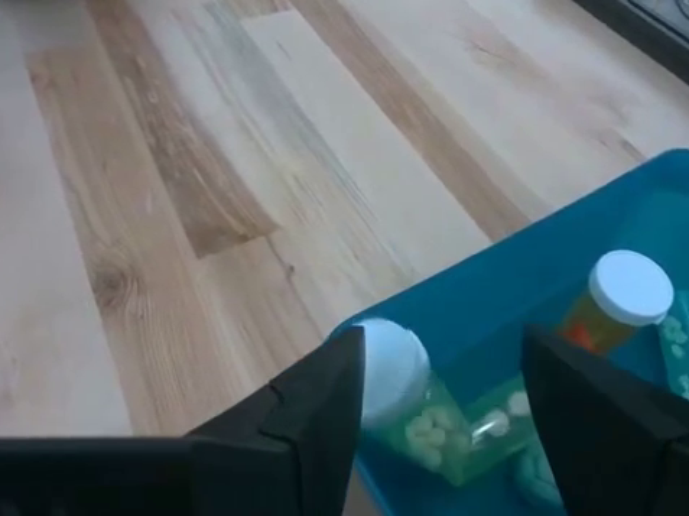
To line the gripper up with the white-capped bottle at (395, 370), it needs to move 12 millimeters to the left.
